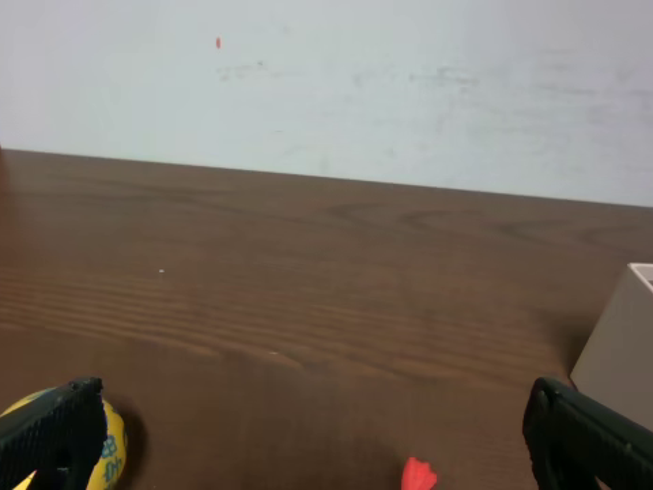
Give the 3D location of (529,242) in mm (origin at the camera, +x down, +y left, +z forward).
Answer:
(-2, -223, 494)

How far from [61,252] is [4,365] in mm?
148

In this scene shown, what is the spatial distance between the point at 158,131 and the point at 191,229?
8.00 inches

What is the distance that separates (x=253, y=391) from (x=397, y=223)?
0.913 ft

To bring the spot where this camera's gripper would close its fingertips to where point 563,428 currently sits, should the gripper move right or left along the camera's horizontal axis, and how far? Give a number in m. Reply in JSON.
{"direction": "right", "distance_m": 0.048}

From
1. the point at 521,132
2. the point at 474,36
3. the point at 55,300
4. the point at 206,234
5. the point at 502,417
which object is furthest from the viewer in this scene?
the point at 521,132

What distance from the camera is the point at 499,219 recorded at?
0.536 metres

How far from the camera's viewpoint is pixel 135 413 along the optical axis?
27.6cm

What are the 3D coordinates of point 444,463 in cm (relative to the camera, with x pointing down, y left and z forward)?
(13.0, -7.0, 26.4)

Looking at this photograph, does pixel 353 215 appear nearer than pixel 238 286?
No

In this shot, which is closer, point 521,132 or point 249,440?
point 249,440

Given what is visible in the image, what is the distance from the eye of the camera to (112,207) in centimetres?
50.5

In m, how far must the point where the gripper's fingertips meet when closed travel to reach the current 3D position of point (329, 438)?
0.197

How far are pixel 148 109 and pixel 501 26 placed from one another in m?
0.445

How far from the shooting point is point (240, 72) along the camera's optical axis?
546mm

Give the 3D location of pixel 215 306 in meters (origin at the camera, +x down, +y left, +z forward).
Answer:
(0.052, 0.094, 0.369)

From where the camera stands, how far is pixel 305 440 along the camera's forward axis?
0.886ft

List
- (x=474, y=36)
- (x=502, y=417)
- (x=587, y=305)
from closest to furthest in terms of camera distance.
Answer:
(x=502, y=417), (x=587, y=305), (x=474, y=36)

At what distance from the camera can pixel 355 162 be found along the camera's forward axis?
59.3 centimetres

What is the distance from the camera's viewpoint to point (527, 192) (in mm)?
594

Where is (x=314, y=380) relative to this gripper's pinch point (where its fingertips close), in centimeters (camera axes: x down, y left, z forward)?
(6.1, 0.4, 21.5)

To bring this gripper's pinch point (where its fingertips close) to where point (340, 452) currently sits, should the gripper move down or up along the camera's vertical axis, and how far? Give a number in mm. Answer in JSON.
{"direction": "down", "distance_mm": 91}

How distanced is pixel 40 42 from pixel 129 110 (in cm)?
13.4

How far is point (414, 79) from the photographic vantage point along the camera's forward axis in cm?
53.1

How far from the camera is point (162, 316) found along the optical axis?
1.159 feet

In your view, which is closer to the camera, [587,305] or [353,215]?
[587,305]

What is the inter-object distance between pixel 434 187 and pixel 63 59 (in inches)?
20.32
